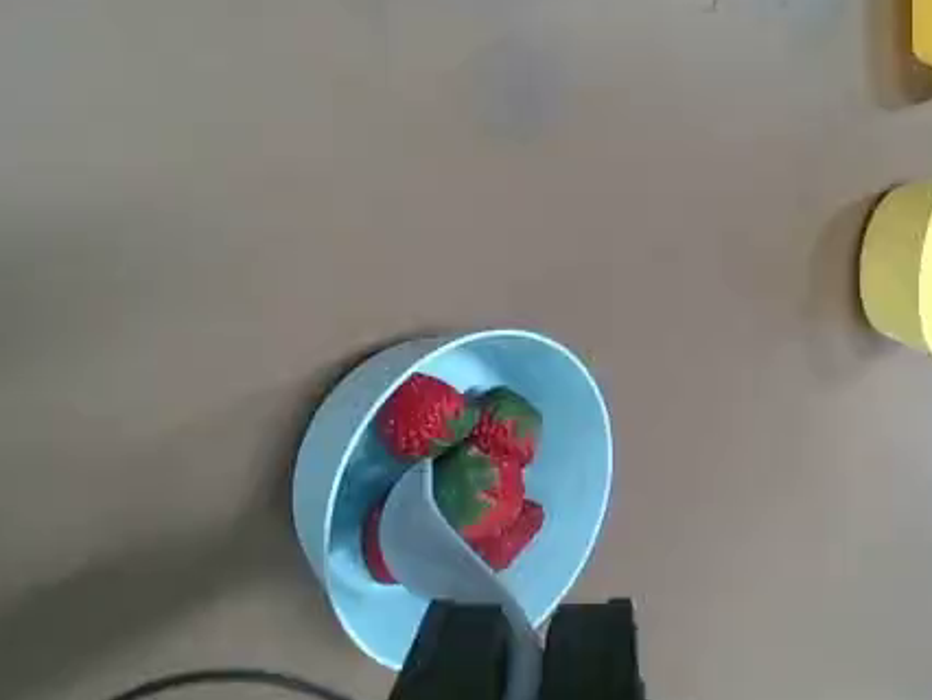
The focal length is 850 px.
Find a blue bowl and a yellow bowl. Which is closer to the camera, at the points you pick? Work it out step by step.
Blue bowl: at (569, 499), depth ≈ 33.0 cm
Yellow bowl: at (924, 226), depth ≈ 48.7 cm
Comparison: 33.0 < 48.7
Answer: blue bowl
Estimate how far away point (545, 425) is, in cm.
32.8
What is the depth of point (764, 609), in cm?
52.8
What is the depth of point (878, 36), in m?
0.500
